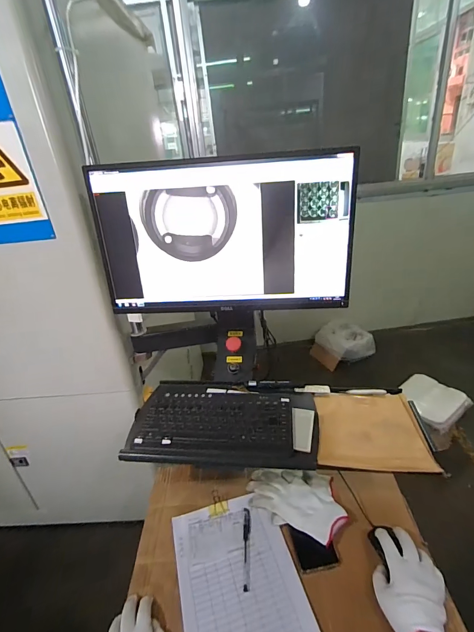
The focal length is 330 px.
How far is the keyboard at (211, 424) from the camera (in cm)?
69.8
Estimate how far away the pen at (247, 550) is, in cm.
65.2
